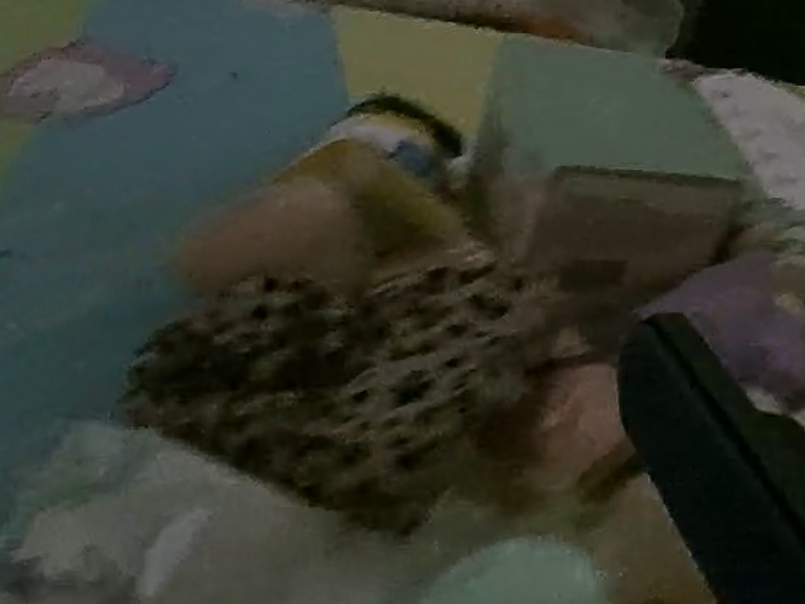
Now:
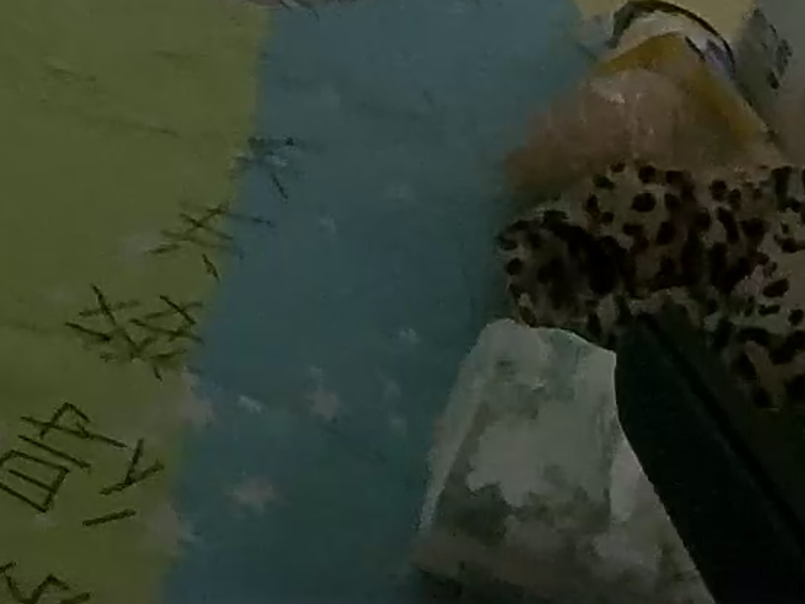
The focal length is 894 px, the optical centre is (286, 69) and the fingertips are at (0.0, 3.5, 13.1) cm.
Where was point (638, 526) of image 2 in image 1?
[167, 601]
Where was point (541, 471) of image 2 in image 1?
[79, 550]
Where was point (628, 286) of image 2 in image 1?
[245, 388]
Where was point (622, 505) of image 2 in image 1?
[153, 582]
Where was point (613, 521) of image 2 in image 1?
[140, 596]
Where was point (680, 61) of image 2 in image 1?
[361, 164]
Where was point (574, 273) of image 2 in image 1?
[209, 374]
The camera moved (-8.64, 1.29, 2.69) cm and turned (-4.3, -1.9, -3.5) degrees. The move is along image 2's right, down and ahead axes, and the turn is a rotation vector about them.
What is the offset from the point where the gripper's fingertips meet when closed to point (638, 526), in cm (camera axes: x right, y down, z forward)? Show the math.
In image 1: (167, 601)
Lens distortion: too large to triangulate
Depth ≈ 13.2 cm
Right of the camera ≈ 6.1 cm
Down from the camera ≈ 8.0 cm
Offset = (right, down, depth) − fingertips = (6.1, 8.0, 13.2) − (0.0, 3.5, 13.1) = (6.1, 4.5, 0.1) cm
Between the fingers? no
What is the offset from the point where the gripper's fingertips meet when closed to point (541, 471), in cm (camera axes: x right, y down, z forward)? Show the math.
In image 1: (79, 550)
Lens distortion: too large to triangulate
Depth ≈ 14.0 cm
Right of the camera ≈ 4.4 cm
Down from the camera ≈ 7.0 cm
Offset = (right, down, depth) − fingertips = (4.4, 7.0, 14.0) − (0.0, 3.5, 13.1) = (4.4, 3.5, 0.9) cm
Between the fingers? no
